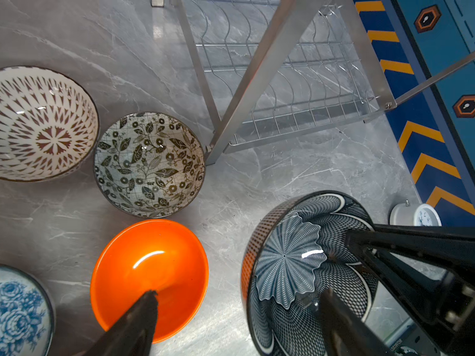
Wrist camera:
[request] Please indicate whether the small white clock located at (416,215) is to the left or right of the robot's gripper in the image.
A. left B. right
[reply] B
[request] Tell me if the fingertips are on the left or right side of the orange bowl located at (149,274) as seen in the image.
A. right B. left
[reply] A
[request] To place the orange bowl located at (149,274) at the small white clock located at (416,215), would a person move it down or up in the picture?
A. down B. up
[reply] B
